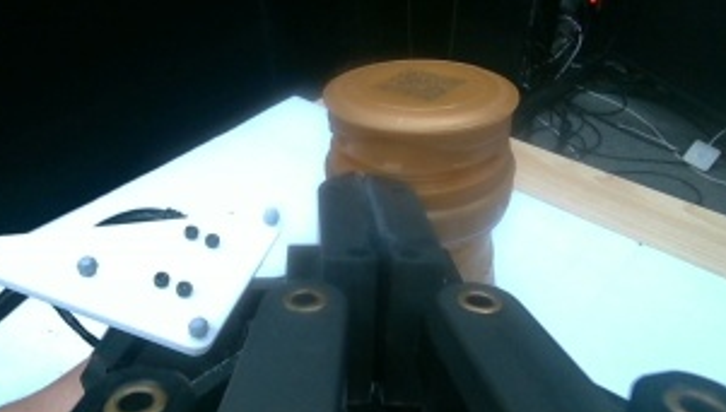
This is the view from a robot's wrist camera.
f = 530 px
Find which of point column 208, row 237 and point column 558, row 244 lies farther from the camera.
point column 558, row 244

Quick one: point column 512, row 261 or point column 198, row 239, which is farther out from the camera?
point column 512, row 261

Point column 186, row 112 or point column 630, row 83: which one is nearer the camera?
point column 186, row 112

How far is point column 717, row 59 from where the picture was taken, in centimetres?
157.0 centimetres

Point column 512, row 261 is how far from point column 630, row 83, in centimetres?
173.7 centimetres

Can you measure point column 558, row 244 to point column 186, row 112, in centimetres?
90.5 centimetres

